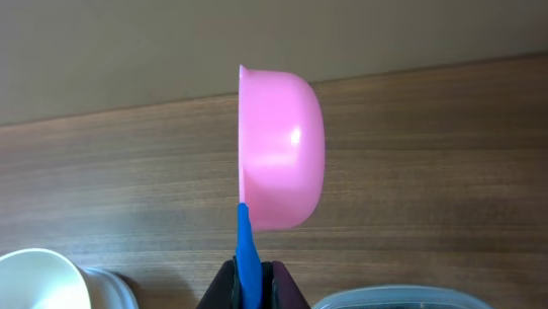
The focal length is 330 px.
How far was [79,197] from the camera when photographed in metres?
0.45

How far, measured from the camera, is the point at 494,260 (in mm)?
337

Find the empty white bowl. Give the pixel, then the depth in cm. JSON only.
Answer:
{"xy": [10, 299], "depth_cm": 32.0}

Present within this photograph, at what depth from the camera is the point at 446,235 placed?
0.35 metres

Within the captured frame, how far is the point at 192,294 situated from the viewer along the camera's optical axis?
36.2cm

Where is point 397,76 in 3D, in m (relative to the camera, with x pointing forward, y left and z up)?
(0.465, -0.172, 0.108)

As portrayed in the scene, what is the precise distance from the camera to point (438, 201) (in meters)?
0.37

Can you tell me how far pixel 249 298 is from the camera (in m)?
0.08

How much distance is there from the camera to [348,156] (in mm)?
416

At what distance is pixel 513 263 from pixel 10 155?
69.3cm

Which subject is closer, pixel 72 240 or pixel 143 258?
pixel 143 258

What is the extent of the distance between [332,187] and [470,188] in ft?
0.50

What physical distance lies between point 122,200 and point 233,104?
8.05 inches

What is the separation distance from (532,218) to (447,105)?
0.16 meters

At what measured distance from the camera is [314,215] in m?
0.39

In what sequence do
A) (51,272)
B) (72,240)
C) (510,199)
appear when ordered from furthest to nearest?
1. (72,240)
2. (510,199)
3. (51,272)

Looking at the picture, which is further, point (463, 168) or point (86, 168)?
point (86, 168)

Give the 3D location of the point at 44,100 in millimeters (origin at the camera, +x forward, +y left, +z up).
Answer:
(496, 363, 85)

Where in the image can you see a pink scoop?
[280, 148]
